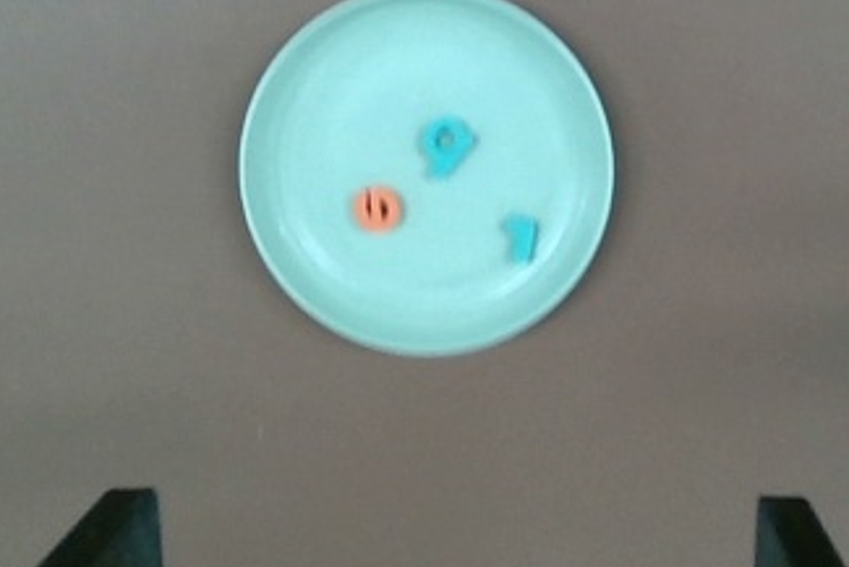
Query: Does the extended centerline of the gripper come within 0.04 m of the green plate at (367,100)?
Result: No.
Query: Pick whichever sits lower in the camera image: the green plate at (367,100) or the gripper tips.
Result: The gripper tips.
